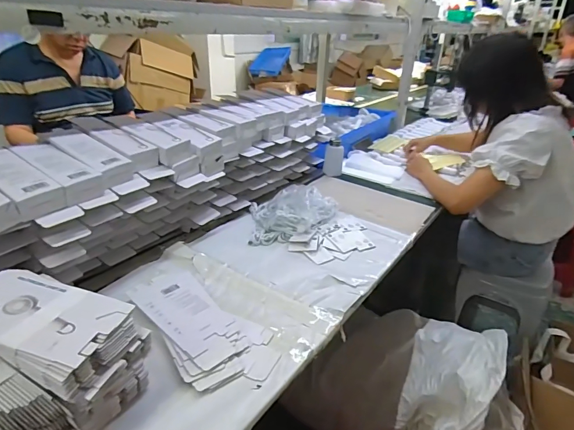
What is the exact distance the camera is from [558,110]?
1.02 metres

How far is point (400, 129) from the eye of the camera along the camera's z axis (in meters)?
1.75

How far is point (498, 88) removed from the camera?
101.4 centimetres

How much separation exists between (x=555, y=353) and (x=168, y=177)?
136.0 cm

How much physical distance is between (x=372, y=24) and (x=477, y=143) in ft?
1.99

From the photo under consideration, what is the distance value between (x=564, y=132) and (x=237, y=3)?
922 mm

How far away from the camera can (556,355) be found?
1.25m

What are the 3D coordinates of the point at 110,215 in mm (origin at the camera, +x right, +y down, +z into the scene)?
(-305, 2, 648)

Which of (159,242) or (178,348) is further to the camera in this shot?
(159,242)

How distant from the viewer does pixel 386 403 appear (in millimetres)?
1076

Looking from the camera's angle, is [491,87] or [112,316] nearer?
[112,316]

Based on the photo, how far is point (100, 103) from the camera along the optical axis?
1.69m

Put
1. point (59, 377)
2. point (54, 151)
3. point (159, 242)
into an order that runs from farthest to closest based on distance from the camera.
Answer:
point (159, 242) → point (54, 151) → point (59, 377)

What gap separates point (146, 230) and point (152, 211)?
52mm

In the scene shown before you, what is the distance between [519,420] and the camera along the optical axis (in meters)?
0.99

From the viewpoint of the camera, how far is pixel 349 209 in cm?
104.2

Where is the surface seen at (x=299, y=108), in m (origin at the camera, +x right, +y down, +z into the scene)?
(0.035, -0.306, 1.079)

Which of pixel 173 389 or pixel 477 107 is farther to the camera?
pixel 477 107

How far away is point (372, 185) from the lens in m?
1.25

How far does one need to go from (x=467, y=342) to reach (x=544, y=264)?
54.2cm

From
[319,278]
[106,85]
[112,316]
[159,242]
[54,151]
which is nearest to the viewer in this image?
[112,316]

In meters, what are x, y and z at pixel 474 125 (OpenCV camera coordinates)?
(0.543, -0.258, 1.081)

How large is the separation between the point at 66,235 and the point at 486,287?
1338mm
